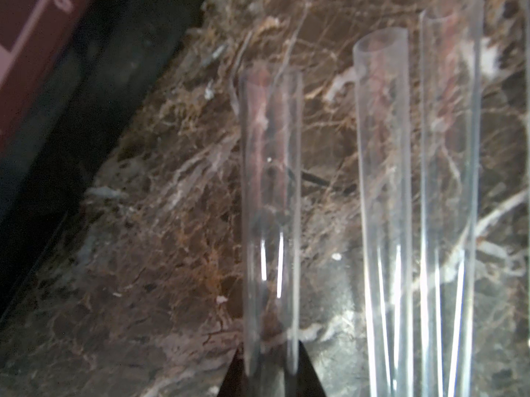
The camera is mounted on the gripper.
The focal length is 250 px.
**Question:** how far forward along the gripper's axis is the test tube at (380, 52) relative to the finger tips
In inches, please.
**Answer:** 1.3

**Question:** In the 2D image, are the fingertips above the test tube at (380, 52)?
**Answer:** no

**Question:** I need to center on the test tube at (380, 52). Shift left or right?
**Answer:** right

